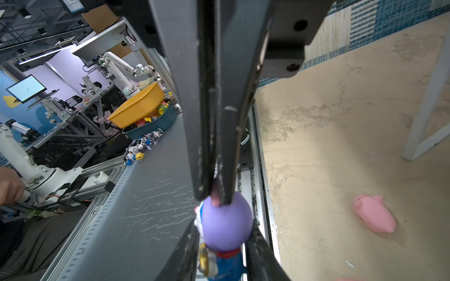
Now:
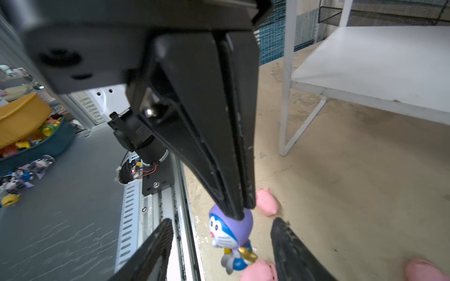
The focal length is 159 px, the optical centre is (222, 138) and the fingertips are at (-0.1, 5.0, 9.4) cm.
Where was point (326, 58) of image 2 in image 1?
out of view
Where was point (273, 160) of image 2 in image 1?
[389, 164]
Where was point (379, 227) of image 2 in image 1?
out of view
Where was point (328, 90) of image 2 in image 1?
out of view
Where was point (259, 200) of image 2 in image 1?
[363, 209]
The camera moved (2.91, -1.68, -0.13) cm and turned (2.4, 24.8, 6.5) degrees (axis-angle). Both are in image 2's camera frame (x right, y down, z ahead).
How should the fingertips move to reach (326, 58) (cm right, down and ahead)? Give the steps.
Same point in image 1: out of view, so can't triangulate
Depth by eye ≈ 23.5 cm
Right of the camera ≈ 15.4 cm
Down from the camera ≈ -11.1 cm
Offset = (right, down, depth) - fingertips = (15.4, -11.1, 23.5) - (-0.1, 5.0, 9.4) = (15.5, -16.1, 14.1) cm
Between the fingers? no
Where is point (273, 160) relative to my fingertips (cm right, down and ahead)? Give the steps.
Same point in image 1: (389, 164)
Lens distortion: small
Corrected for the turn = (389, 164) rotated by (-2.4, -24.8, -6.5) degrees = (287, 152)
Disparity in x = 287 - 273 = 14 px
Pixels from centre = 287 - 222 = 65 px
Depth = (focal length · move right - pixels from centre · move ahead) / disparity = (159 · 2.91 - 65 · (-0.13)) / 14 = (462.69 - (-8.45)) / 14 = 471.14 / 14 = 33.7 cm
Right of the camera ≈ 10.8 cm
Down from the camera ≈ 4.4 cm
Offset = (right, down, depth) - fingertips = (10.8, 4.4, 33.7) - (-0.1, 5.0, 9.4) = (10.9, -0.6, 24.3) cm
Between the fingers? no
